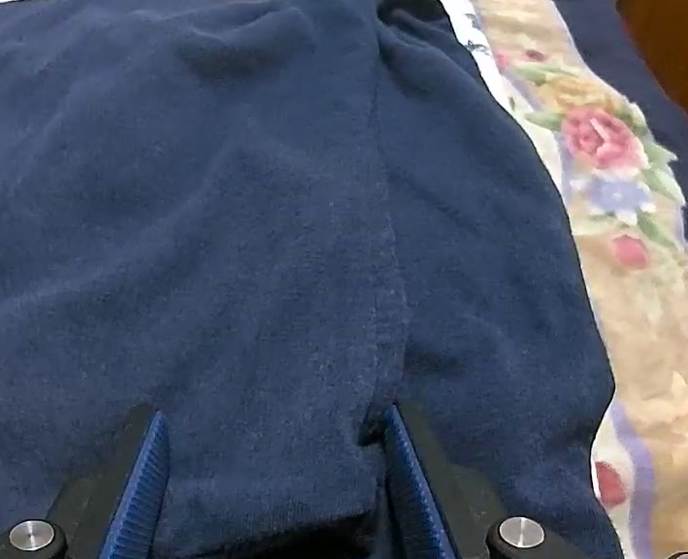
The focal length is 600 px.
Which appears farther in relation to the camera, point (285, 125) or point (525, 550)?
point (285, 125)

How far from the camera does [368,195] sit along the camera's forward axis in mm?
155

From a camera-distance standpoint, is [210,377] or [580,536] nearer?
[580,536]

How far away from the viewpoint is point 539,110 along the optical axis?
27.52 inches

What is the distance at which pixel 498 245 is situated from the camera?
154mm

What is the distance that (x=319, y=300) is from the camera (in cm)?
13.5

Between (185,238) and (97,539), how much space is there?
85mm

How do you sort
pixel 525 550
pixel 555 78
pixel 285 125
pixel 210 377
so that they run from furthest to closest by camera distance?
1. pixel 555 78
2. pixel 285 125
3. pixel 210 377
4. pixel 525 550

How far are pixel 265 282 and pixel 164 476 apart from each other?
51 millimetres

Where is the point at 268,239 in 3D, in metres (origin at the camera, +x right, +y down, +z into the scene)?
(-0.018, -0.010, 0.146)

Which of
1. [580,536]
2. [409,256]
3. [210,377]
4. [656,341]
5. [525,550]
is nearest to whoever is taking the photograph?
[525,550]

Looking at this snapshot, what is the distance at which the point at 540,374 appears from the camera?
127 mm

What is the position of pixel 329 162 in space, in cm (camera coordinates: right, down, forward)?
(-0.4, -3.2, 16.2)

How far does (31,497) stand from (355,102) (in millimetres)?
143

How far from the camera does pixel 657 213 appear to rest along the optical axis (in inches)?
23.34

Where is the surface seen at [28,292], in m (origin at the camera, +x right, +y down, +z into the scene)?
(-0.078, 0.004, 0.135)

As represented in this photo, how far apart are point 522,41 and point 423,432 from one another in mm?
859

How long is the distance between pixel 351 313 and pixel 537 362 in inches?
1.71

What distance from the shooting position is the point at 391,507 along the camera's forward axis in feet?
0.367

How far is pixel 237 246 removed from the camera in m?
0.145

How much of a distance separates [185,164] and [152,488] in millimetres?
94

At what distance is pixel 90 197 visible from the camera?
15.3cm
